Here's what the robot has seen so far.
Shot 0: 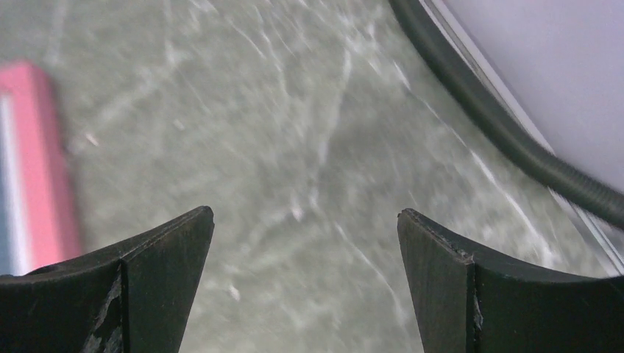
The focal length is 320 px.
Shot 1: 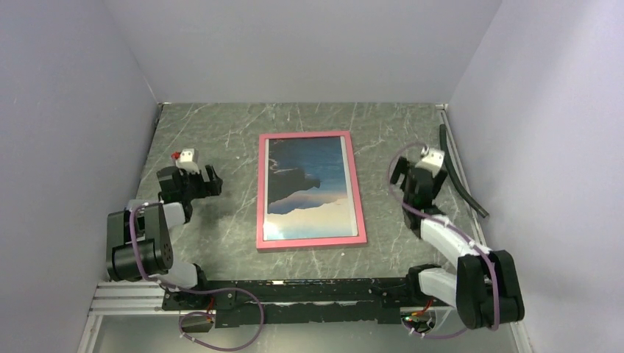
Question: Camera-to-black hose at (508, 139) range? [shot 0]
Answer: 258 mm

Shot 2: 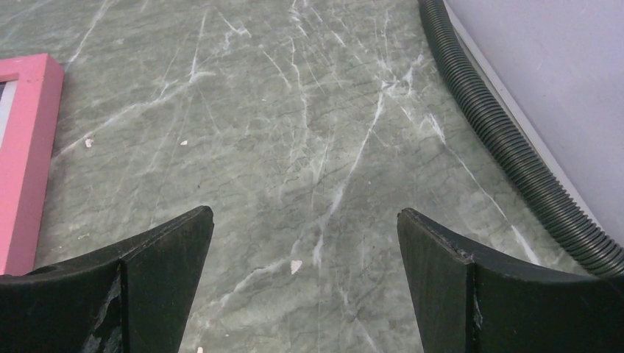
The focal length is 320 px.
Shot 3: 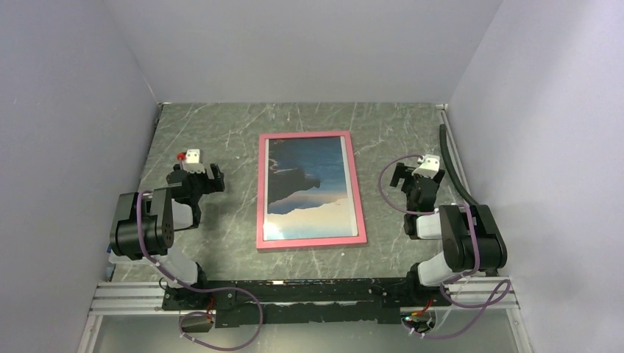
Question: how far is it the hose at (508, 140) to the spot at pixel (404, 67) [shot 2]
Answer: 118 mm

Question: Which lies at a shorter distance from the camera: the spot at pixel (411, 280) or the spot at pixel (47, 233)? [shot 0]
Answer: The spot at pixel (411, 280)

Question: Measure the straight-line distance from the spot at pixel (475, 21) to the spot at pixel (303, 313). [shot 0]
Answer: 329 mm

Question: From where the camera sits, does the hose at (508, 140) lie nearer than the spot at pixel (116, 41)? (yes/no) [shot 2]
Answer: Yes

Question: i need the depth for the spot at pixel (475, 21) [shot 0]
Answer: 330 mm

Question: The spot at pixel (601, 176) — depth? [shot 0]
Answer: 264 mm

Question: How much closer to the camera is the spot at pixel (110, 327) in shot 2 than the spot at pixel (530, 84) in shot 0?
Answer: 218 mm

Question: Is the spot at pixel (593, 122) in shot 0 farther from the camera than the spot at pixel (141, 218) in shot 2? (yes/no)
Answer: Yes

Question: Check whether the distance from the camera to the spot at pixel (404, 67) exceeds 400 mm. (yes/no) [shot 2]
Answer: No

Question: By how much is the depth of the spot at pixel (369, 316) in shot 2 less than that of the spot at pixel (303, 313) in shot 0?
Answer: 31 mm

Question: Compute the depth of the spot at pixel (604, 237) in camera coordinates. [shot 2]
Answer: 205 mm

